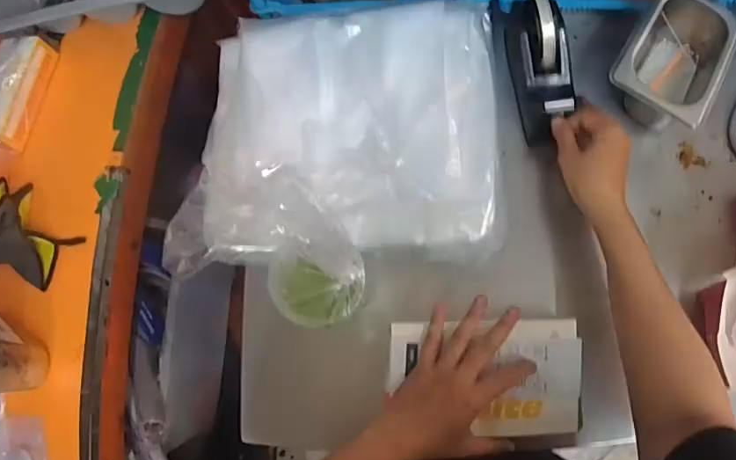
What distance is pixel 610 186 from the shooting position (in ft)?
1.536

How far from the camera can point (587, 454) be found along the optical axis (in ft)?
4.041

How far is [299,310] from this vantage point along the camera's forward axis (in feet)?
1.635

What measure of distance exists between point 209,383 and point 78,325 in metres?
0.800

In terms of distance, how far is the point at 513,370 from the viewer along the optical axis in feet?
1.519

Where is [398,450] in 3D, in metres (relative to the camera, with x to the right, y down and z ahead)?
(0.023, 0.190, 0.438)

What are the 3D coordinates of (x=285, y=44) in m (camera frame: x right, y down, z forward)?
(-0.099, -0.213, 0.599)

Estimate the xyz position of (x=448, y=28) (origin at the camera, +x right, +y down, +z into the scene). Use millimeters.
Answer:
(89, -226, 574)

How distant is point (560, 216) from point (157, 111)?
58.5 centimetres

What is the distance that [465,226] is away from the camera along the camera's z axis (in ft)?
1.758

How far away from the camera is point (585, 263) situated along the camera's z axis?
2.014 feet

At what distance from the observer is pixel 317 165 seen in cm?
59.8

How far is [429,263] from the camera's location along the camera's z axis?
554mm

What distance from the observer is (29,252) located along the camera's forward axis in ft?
2.169
